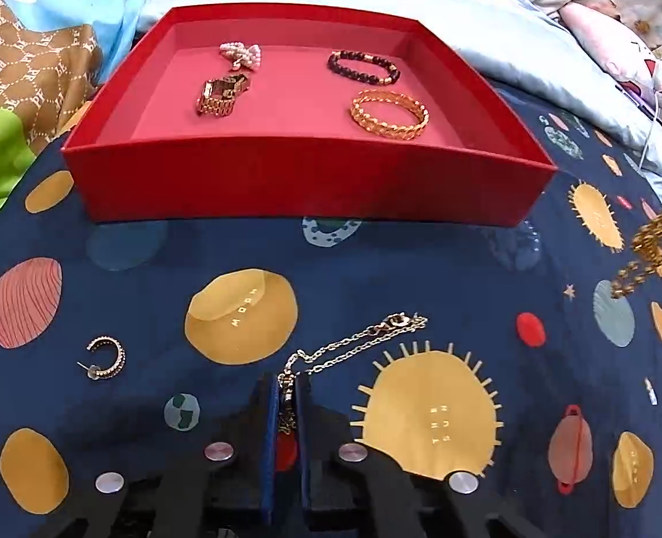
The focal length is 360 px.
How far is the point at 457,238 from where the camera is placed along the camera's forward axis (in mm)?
184

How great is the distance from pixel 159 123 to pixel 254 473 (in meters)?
0.220

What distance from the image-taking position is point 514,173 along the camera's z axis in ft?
0.520

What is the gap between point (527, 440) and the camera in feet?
0.428

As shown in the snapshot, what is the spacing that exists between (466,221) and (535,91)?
1.041ft

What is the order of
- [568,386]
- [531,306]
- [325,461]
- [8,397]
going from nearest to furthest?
[325,461], [8,397], [568,386], [531,306]

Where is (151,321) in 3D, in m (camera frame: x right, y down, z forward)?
(-0.072, 0.021, 0.129)

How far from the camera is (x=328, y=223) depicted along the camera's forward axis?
0.577 ft

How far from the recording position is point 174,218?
15.9 centimetres

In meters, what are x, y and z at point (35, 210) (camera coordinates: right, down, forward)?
(-0.166, -0.037, 0.150)

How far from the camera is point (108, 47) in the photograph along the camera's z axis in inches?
9.42

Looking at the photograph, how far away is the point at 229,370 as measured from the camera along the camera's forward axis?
12.6 cm

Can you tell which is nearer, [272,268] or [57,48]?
[272,268]

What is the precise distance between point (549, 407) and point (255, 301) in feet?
0.490

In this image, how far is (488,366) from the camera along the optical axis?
148 mm

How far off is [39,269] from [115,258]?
4.4 centimetres

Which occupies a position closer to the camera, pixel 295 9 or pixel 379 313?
pixel 379 313

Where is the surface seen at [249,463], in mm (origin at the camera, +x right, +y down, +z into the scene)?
(-17, 44, 70)

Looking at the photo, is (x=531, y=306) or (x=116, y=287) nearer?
(x=116, y=287)

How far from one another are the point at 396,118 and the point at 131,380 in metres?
0.237

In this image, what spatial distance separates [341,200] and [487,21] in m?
0.575

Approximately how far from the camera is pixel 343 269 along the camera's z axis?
0.161 m

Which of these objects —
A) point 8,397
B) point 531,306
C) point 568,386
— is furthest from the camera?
point 531,306
